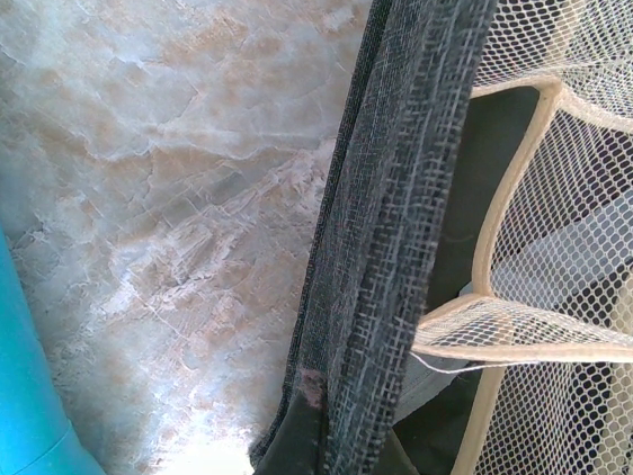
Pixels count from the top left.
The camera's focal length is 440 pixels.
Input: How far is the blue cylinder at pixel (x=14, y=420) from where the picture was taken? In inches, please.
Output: About 3.8 in.
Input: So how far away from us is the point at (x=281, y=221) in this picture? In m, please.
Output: It's 0.143 m away.
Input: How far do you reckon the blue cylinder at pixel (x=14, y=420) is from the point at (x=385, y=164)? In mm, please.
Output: Around 95 mm.
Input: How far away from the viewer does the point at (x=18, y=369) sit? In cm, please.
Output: Estimated at 9.9 cm.
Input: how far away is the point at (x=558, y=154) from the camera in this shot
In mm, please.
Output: The camera is 153 mm from the point at (x=558, y=154).
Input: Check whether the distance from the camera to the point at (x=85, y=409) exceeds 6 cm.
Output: Yep.
